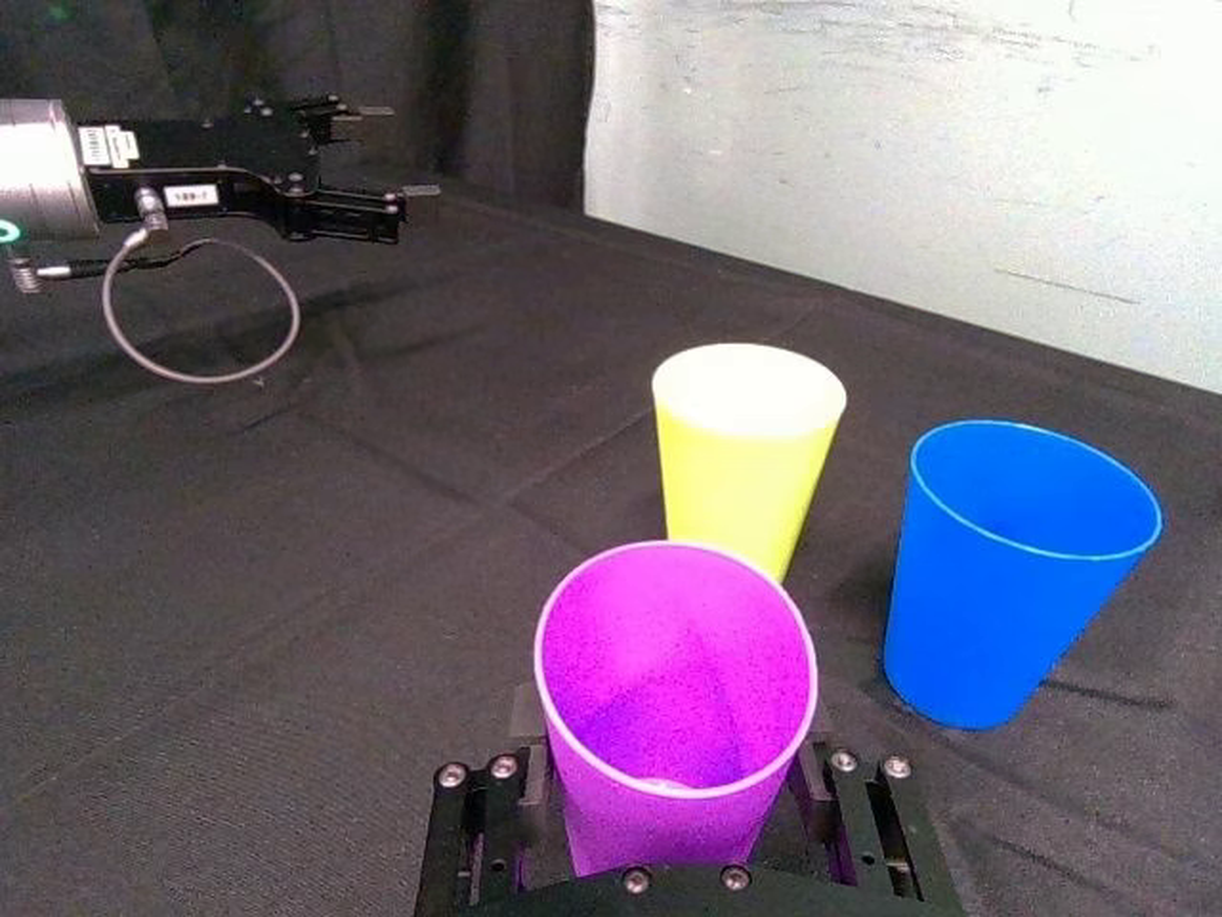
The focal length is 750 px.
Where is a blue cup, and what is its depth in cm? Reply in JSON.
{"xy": [1028, 524], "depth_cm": 23.8}
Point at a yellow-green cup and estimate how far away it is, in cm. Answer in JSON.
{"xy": [757, 444], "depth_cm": 22.4}
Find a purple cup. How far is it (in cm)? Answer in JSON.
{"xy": [676, 673], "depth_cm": 18.6}
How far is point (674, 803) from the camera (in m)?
0.14
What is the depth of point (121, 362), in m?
0.44
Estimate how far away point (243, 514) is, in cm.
32.1
